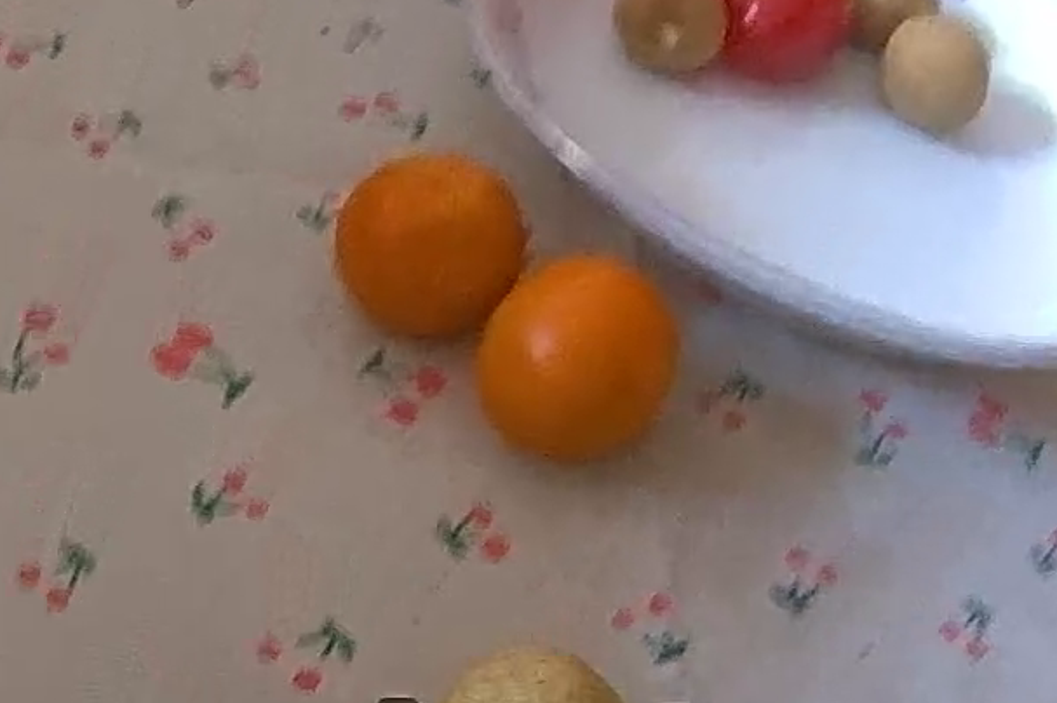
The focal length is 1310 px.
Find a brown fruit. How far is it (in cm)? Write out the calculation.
Location: (669, 11)
Edges: (615, 14), (725, 14)
Size in the image = 725 - 615 = 110 px
True size ≈ 2.4 cm
Distance = focal length × true size / size in the image = 1310 × 2.4 / 110 = 28.6 cm
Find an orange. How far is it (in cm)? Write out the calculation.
Location: (582, 348)
Edges: (545, 455), (611, 257)
Size in the image = √((611 - 545)² + (455 - 257)²) = 209 px
True size ≈ 3.5 cm
Distance = focal length × true size / size in the image = 1310 × 3.5 / 209 = 21.9 cm
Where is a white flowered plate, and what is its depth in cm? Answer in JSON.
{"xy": [1047, 237], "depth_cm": 28.5}
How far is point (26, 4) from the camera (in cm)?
26.3
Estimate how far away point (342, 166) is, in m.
0.255
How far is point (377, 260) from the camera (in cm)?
22.0
